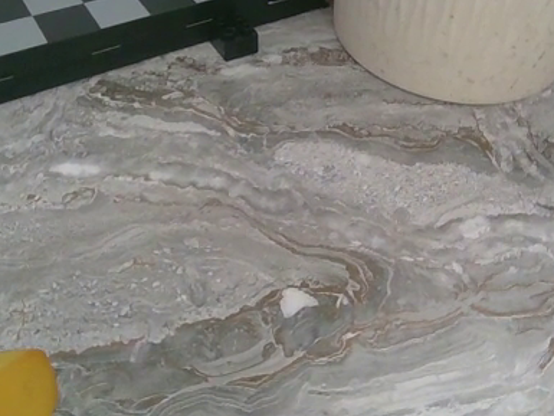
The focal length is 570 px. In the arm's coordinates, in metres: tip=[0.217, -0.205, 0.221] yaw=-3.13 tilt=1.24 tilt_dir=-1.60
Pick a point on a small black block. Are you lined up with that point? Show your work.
Small black block: pixel (235, 41)
Going straight down, the gripper lands: below the picture
Error right in the picture ≈ -0.062 m
Error up in the picture ≈ 0.370 m
Picture right, in the arm's axes = (cos(yaw), sin(yaw)) = (cos(-3.13), sin(-3.13)) = (-1.000, -0.012)
Picture up, in the arm's axes = (-sin(yaw), cos(yaw)) = (0.012, -1.000)
Move = error right × picture right + error up × picture up = -0.062 × (-1.000, -0.012) + 0.370 × (0.012, -1.000) = (0.066, -0.369) m
New position = tip + move = (0.217, -0.205) + (0.066, -0.369) = (0.283, -0.574) m
Distance to move = √(0.066² + (-0.369)²) = 0.375 m
Lined up (within 0.02 m)? 0.375 ≥ 0.02, so no
